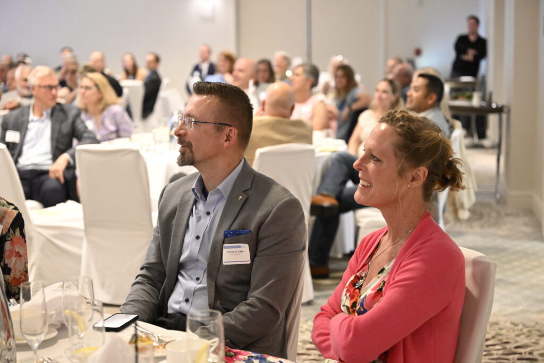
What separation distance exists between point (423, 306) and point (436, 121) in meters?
3.38

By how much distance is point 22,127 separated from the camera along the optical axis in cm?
515

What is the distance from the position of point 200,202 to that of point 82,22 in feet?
44.1

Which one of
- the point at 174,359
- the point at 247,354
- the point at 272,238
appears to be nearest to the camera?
the point at 174,359

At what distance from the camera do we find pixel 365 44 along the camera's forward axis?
14281 millimetres

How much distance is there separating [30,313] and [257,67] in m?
7.82

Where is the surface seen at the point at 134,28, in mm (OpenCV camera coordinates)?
(-3199, -3552, 14430)

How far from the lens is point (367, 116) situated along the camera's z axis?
5.71 meters

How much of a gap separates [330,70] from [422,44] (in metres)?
4.68

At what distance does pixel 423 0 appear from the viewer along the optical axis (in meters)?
14.1

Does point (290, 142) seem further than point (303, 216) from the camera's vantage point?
Yes

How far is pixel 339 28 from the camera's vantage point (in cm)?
1442

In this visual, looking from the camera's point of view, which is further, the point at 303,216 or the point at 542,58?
the point at 542,58

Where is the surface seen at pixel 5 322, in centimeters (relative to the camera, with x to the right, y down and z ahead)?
(-52, 28, 122)

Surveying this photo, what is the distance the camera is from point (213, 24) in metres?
14.5

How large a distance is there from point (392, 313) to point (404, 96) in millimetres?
7001

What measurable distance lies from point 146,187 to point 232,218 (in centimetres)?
179

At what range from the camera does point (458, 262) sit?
152cm

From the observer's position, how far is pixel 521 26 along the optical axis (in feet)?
21.1

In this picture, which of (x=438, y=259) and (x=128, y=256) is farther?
(x=128, y=256)

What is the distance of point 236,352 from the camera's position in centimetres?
151

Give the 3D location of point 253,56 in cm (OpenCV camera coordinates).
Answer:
(-45, -298, 1471)

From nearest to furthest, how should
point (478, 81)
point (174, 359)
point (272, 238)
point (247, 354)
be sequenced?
point (174, 359) < point (247, 354) < point (272, 238) < point (478, 81)
